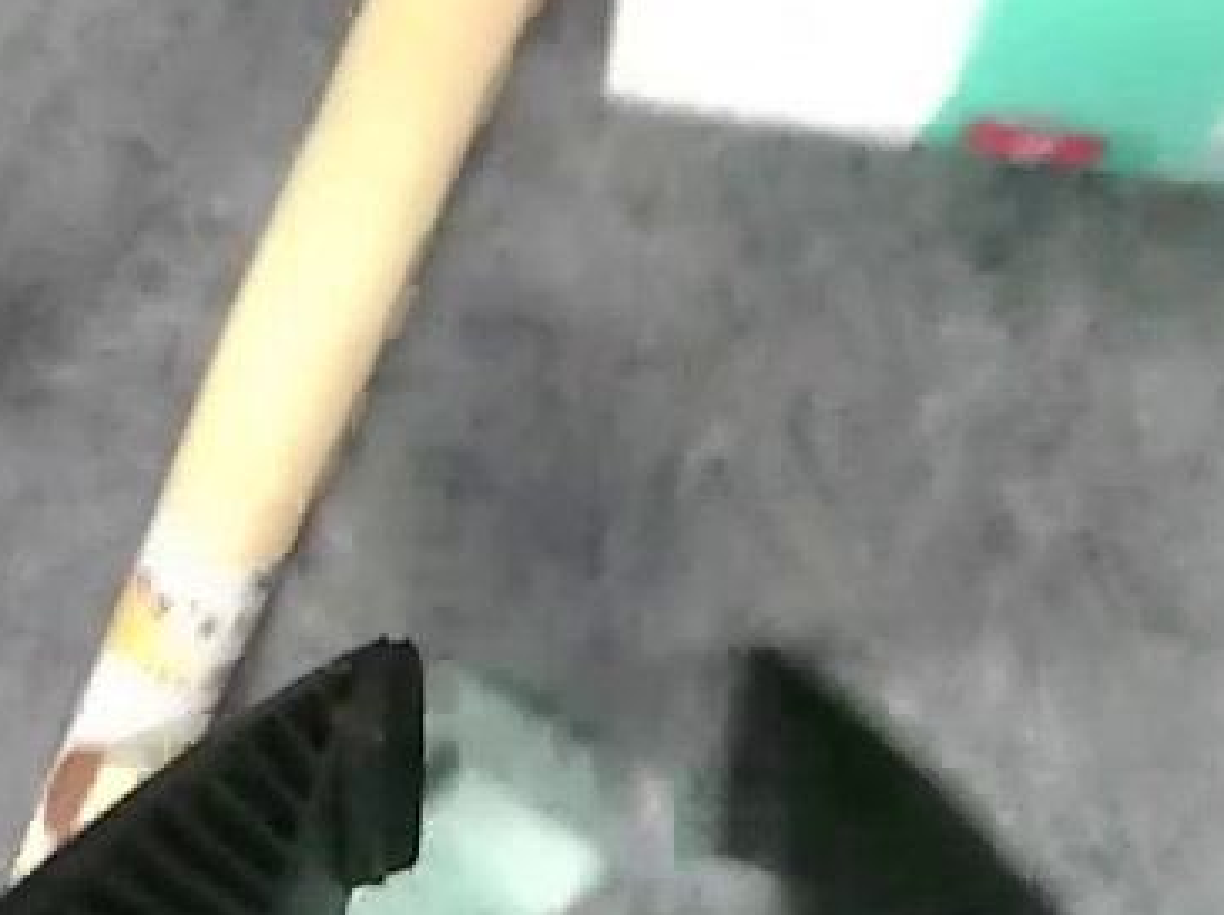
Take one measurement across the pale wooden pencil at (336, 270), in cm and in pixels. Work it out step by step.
Physical size ≈ 1.2 cm
Edges: (260, 240), (403, 298)
Size in pixels = sqrt((403 - 260)^2 + (298 - 240)^2) = 154 px
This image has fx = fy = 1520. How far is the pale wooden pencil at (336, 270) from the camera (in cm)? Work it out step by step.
Distance = focal length * physical size / size in pixels = 1520 * 1.2 / 154 = 11.8 cm
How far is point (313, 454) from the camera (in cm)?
12.1
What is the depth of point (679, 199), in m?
0.121
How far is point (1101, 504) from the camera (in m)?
0.128
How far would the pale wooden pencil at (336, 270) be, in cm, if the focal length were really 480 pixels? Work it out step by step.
Distance = focal length * physical size / size in pixels = 480 * 1.2 / 154 = 3.7 cm
